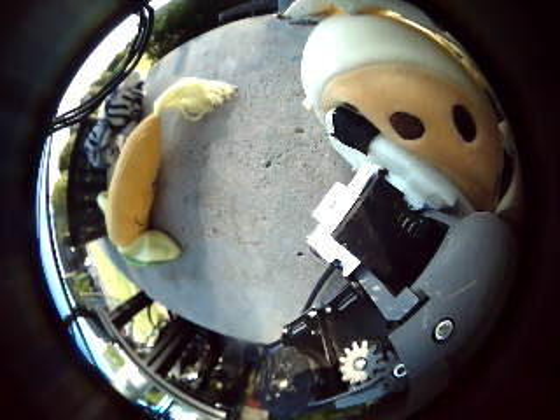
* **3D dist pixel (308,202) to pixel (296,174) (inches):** 1.0
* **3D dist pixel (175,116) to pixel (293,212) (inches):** 7.2
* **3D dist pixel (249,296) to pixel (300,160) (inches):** 6.0
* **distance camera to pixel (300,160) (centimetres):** 10.4
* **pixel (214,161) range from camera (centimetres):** 11.5
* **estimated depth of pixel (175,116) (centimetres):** 11.6
